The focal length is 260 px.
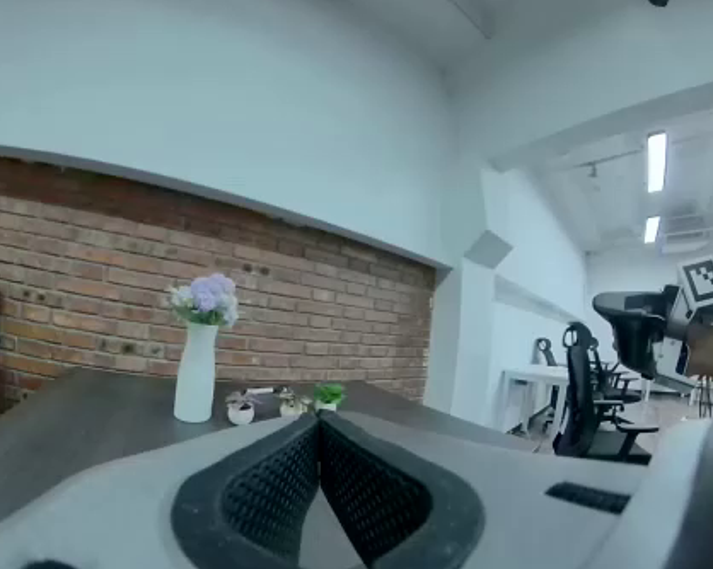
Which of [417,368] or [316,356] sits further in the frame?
[417,368]

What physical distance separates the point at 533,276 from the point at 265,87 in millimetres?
2709

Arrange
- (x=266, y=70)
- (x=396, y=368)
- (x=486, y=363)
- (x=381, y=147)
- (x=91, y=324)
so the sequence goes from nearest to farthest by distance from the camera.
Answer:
(x=91, y=324)
(x=266, y=70)
(x=381, y=147)
(x=396, y=368)
(x=486, y=363)

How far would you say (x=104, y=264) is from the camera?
0.60m

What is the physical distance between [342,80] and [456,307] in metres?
1.36

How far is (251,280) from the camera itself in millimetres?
931

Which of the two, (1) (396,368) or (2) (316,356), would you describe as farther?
(1) (396,368)

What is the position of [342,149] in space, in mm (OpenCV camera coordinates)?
(-49, -607, 1076)

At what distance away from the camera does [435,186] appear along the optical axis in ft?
4.88

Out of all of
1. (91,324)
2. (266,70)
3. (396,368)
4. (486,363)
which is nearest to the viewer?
(91,324)

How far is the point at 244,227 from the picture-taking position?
0.93 meters

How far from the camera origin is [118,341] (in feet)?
2.03

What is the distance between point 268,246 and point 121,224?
0.56 metres

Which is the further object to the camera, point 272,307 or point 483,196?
point 483,196

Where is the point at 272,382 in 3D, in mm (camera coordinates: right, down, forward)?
(-324, 393, 941)

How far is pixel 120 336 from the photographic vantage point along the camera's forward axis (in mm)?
623

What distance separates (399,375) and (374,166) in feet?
3.59

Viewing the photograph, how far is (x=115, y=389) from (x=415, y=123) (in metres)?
1.90

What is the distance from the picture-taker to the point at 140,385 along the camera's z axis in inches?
22.52

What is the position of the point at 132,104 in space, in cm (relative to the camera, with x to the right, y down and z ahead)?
(-72.6, -62.8, 55.6)

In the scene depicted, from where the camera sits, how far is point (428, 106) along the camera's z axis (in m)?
1.57

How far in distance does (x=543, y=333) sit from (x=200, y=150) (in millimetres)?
3887

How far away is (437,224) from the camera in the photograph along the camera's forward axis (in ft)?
4.78
